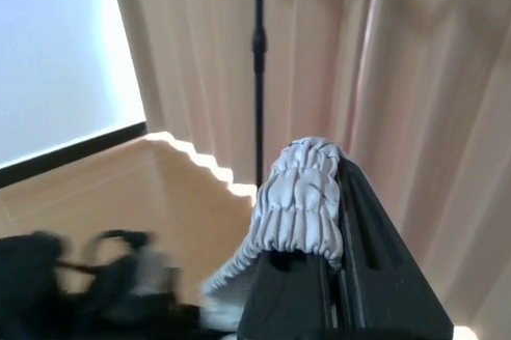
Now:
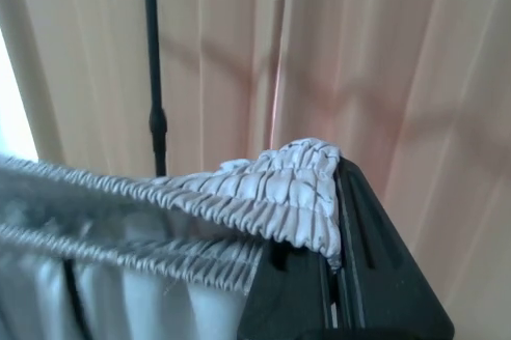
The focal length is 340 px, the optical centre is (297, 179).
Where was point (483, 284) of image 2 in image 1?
out of view
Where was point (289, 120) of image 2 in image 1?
[382, 40]
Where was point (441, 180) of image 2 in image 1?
out of view
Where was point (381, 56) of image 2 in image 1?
out of view
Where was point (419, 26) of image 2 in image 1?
out of view
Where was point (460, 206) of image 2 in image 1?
out of view
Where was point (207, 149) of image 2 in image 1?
[298, 76]
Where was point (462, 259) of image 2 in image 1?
out of view
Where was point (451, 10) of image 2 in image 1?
out of view
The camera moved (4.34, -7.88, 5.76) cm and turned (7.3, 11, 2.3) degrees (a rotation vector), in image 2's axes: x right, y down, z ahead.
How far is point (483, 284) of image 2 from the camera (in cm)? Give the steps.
Same point in image 1: out of view, so can't triangulate
Depth: about 68.2 cm
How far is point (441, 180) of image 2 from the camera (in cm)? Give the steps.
Same point in image 1: out of view, so can't triangulate
Depth: about 63.9 cm
